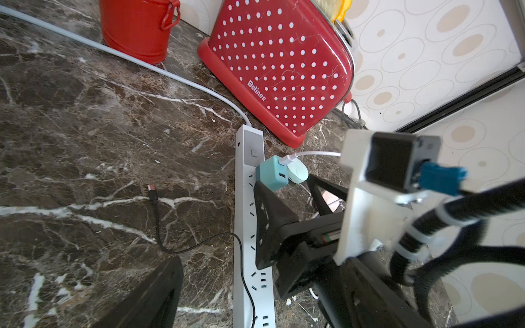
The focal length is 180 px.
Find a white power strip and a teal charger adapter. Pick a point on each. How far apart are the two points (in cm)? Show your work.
White power strip: pixel (248, 137), depth ≈ 32.0 cm
Teal charger adapter: pixel (270, 172), depth ≈ 25.2 cm
Offset in the image plane ≈ 6.4 cm
Depth offset = 32.0 - 25.2 = 6.8 cm
Straight-line distance = √(offset in the image plane² + depth offset²) = √(6.4² + 6.8²) = 9.3 cm
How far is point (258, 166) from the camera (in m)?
0.28
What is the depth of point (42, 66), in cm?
22.4
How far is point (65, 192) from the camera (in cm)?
19.0
